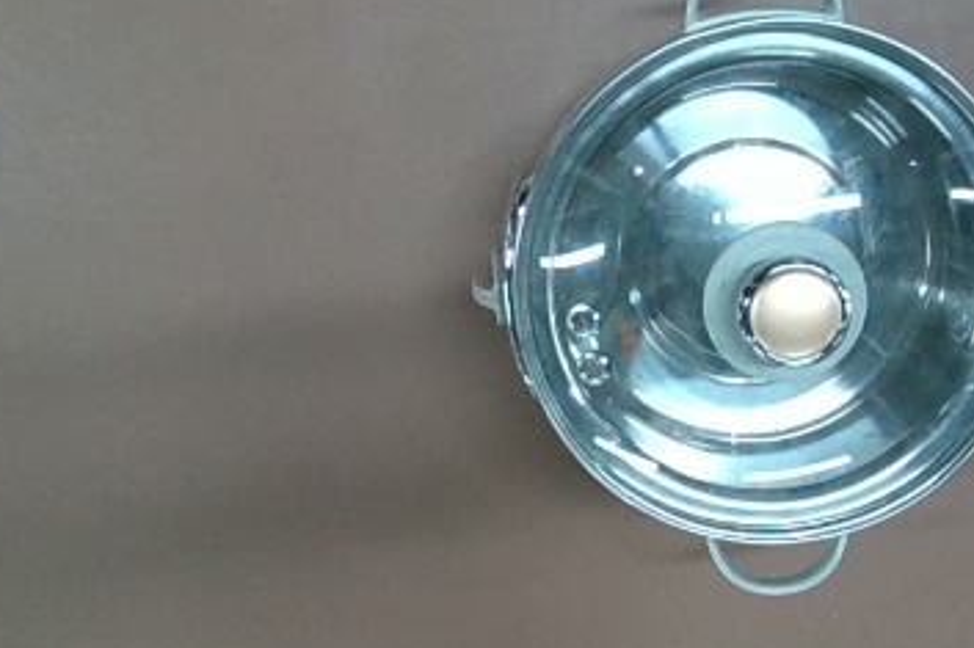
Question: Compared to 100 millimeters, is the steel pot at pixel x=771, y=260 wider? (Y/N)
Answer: Y

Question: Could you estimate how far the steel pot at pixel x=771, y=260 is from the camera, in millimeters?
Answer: 446 millimeters

